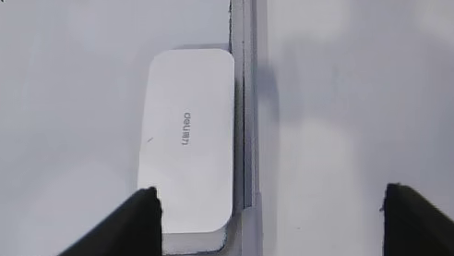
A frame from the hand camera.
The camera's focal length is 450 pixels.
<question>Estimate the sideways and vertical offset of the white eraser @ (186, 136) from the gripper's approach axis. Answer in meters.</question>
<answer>left: 0.052 meters, then down: 0.060 meters</answer>
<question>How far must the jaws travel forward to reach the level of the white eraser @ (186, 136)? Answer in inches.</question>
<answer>~6.7 inches</answer>
